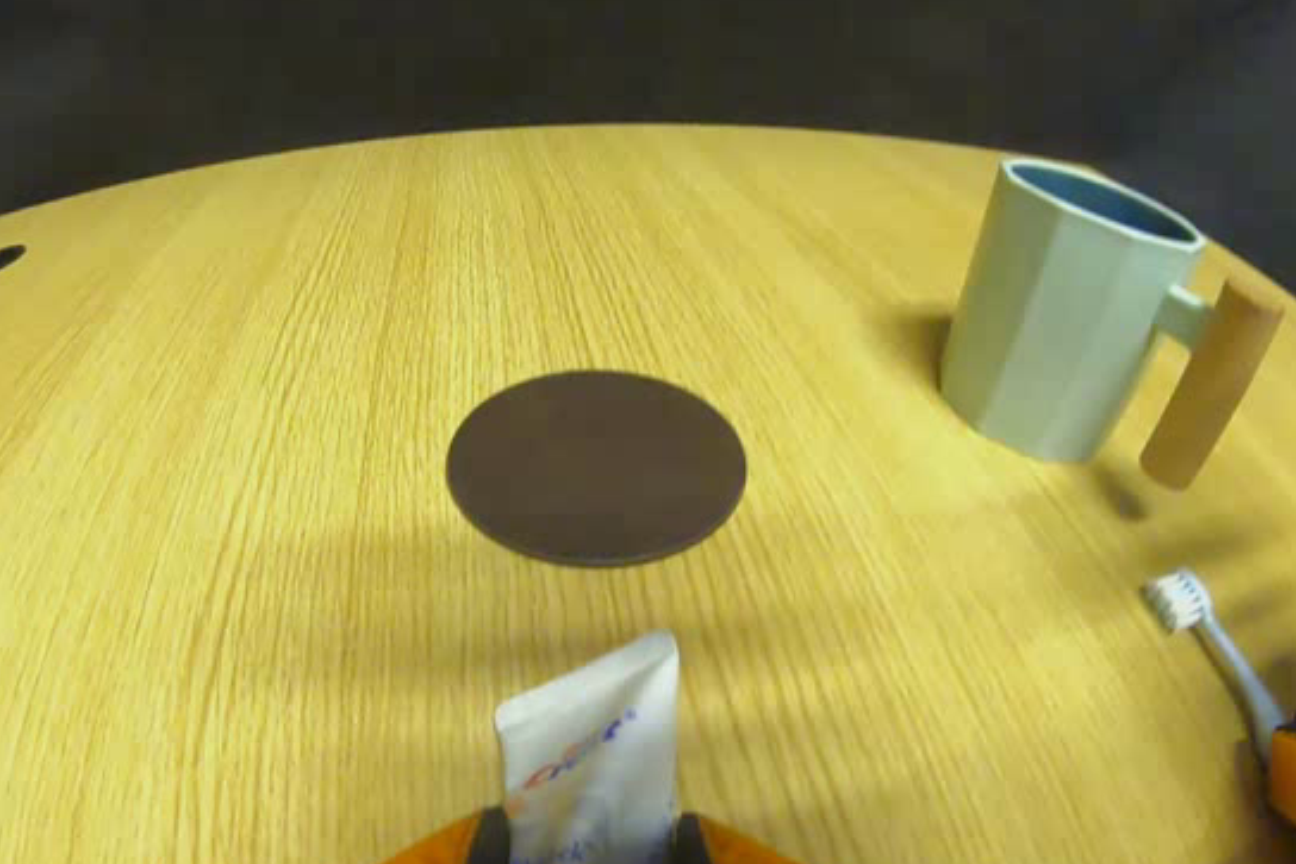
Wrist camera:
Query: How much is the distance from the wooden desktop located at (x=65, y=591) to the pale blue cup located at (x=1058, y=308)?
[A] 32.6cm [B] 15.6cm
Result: A
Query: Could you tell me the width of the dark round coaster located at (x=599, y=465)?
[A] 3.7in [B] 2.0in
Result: A
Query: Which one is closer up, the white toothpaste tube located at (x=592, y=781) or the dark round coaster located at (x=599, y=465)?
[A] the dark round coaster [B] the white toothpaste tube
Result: B
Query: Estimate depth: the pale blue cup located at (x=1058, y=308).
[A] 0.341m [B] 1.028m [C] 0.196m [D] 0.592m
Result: C
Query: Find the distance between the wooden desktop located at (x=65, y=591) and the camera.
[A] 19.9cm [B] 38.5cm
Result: A
